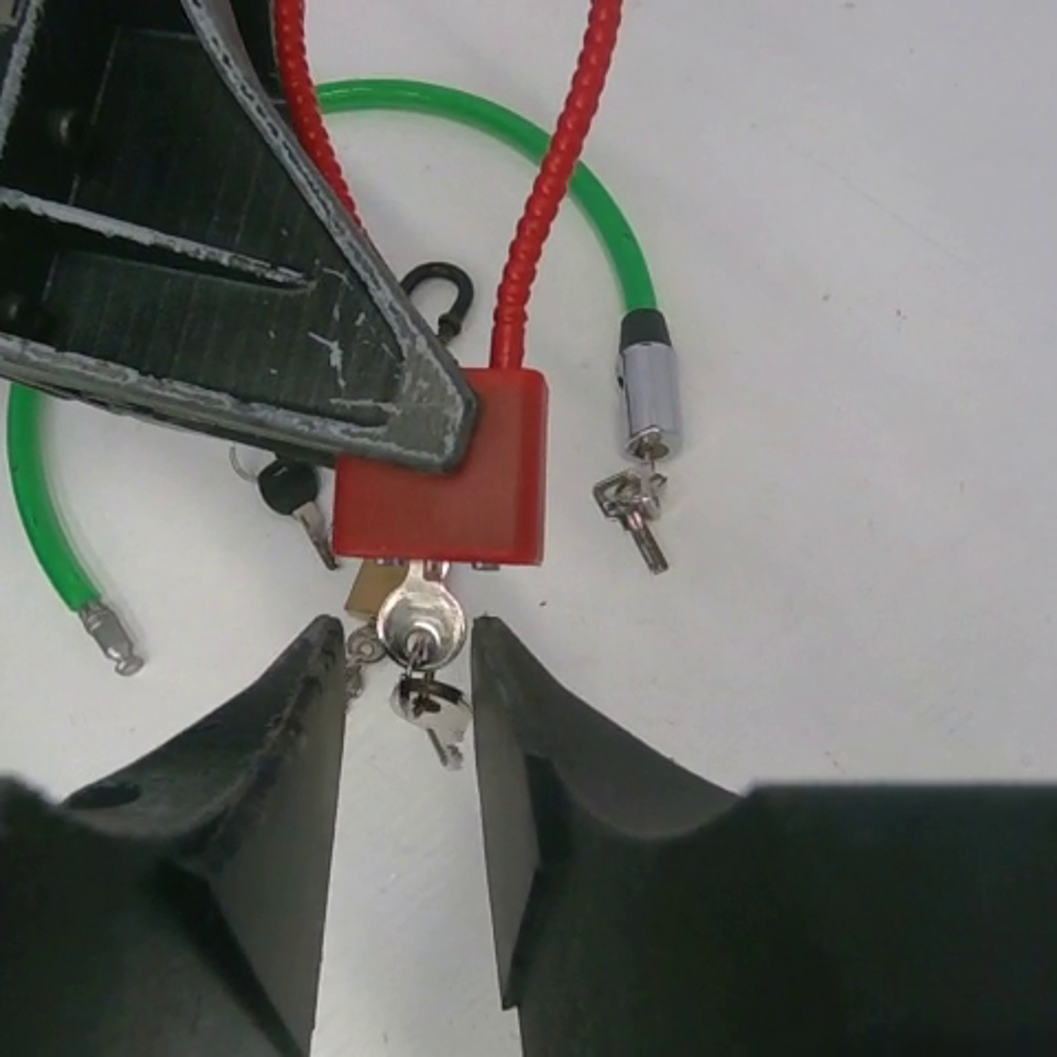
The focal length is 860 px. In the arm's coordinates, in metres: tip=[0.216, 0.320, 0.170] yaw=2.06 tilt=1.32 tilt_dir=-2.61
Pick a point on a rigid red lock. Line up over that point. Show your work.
Rigid red lock: at (481, 516)
Spot straight below the gripper: (409, 635)
Offset right in the image ≈ 0.015 m
Offset up in the image ≈ 0.011 m
Image right, in the arm's axes = (cos(yaw), sin(yaw)) = (cos(2.06), sin(2.06)) = (-0.470, 0.883)
Image up, in the arm's axes = (-sin(yaw), cos(yaw)) = (-0.883, -0.470)
Move = offset right * image right + offset up * image up = 0.015 * (-0.470, 0.883) + 0.011 * (-0.883, -0.470) = (-0.017, 0.008) m
New position = tip + move = (0.216, 0.320) + (-0.017, 0.008) = (0.199, 0.328) m
Distance to move = sqrt((-0.017)^2 + 0.008^2) = 0.019 m
Already lined up (within 0.02 m)? 0.019 < 0.02, so yes
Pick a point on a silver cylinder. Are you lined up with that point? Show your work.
Silver cylinder: at (646, 364)
Spot straight below the gripper: (409, 635)
Offset right in the image ≈ 0.064 m
Offset up in the image ≈ 0.142 m
Image right, in the arm's axes = (cos(yaw), sin(yaw)) = (cos(2.06), sin(2.06)) = (-0.470, 0.883)
Image up, in the arm's axes = (-sin(yaw), cos(yaw)) = (-0.883, -0.470)
Move = offset right * image right + offset up * image up = 0.064 * (-0.470, 0.883) + 0.142 * (-0.883, -0.470) = (-0.155, -0.010) m
New position = tip + move = (0.216, 0.320) + (-0.155, -0.010) = (0.061, 0.310) m
Distance to move = sqrt((-0.155)^2 + (-0.010)^2) = 0.155 m
Lined up (within 0.02 m)? 0.155 >= 0.02, so no
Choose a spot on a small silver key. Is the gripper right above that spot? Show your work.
Small silver key: at (630, 496)
Spot straight below the gripper: (409, 635)
Offset right in the image ≈ 0.054 m
Offset up in the image ≈ 0.096 m
Image right, in the arm's axes = (cos(yaw), sin(yaw)) = (cos(2.06), sin(2.06)) = (-0.470, 0.883)
Image up, in the arm's axes = (-sin(yaw), cos(yaw)) = (-0.883, -0.470)
Move = offset right * image right + offset up * image up = 0.054 * (-0.470, 0.883) + 0.096 * (-0.883, -0.470) = (-0.110, 0.003) m
New position = tip + move = (0.216, 0.320) + (-0.110, 0.003) = (0.106, 0.323) m
Distance to move = sqrt((-0.110)^2 + 0.003^2) = 0.110 m
Lined up (within 0.02 m)? 0.110 >= 0.02, so no
